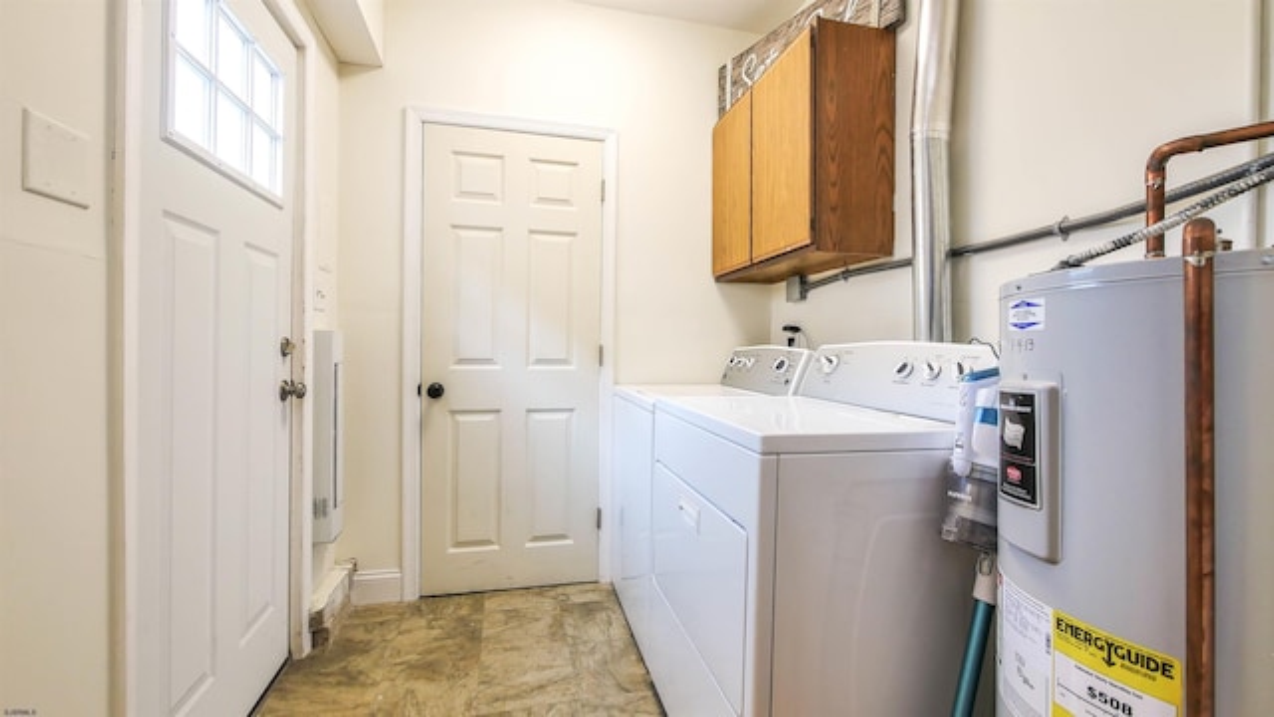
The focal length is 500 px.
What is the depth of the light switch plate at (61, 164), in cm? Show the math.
Edges: (24, 108), (88, 208)
Actual span ≈ 18.3 cm
Span in the image = sqrt((88 - 24)^2 + (208 - 108)^2) = 119 px
Distance = focal length * actual span / span in the image = 500 * 18.3 / 119 = 76.9 cm
